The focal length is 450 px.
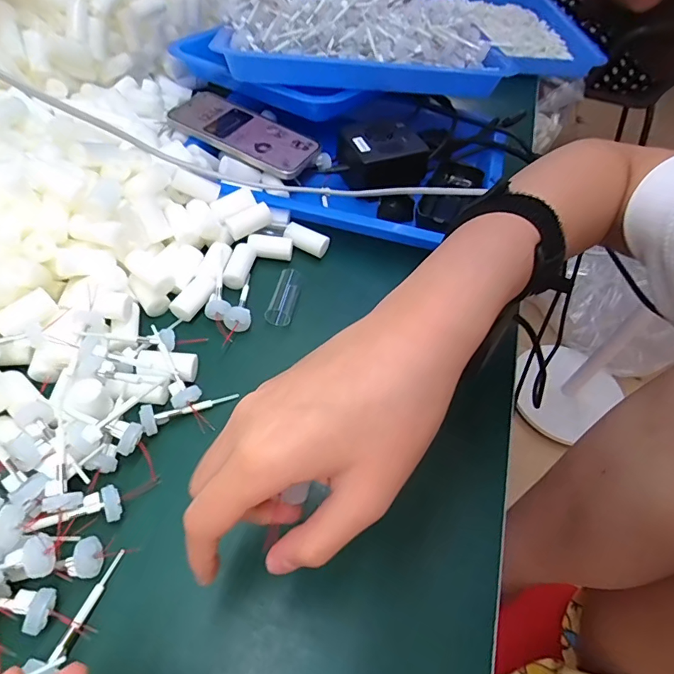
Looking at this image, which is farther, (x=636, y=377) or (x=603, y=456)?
(x=636, y=377)

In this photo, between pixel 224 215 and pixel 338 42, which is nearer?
pixel 224 215

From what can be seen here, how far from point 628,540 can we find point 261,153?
454mm

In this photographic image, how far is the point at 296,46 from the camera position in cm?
51.7

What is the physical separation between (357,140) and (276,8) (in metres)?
0.219

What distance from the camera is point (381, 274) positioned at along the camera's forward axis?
430 mm

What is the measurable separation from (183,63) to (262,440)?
58.0 cm

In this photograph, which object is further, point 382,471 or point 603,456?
point 603,456

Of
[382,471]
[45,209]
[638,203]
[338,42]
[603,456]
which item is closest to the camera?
[382,471]

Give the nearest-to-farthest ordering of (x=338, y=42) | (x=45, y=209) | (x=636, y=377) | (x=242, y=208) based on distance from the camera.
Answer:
(x=45, y=209)
(x=242, y=208)
(x=338, y=42)
(x=636, y=377)

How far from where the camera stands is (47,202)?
1.183 ft

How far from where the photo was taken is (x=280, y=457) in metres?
0.164

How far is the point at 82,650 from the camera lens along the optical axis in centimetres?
23.2

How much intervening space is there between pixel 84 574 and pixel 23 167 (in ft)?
1.006

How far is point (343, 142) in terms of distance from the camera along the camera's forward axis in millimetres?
484

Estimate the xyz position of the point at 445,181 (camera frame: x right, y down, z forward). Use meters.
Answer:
(0.124, -0.176, 0.515)

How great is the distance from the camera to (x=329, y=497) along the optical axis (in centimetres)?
18.2

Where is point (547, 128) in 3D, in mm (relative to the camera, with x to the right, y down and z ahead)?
(713, -706, 1538)

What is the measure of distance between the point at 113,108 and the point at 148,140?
7.8 cm

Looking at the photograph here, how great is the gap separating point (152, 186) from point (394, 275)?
23.0 cm

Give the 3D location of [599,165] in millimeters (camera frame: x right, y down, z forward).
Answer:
(152, -99, 263)

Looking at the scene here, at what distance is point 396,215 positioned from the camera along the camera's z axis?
49.2 cm

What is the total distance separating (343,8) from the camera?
53.6cm
